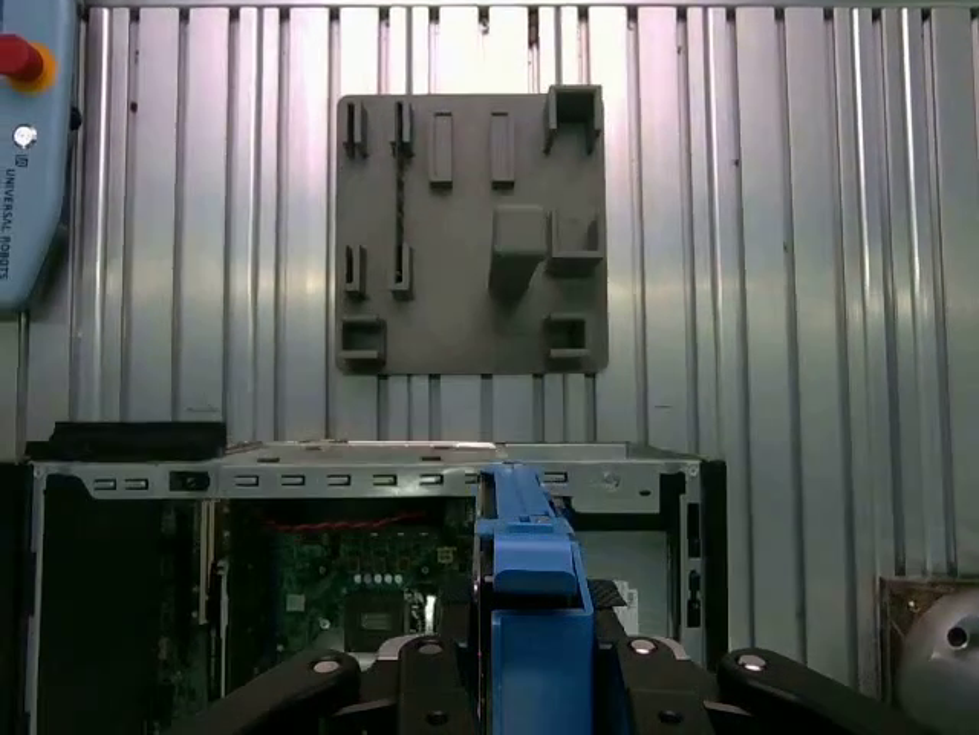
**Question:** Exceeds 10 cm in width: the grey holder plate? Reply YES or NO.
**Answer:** YES.

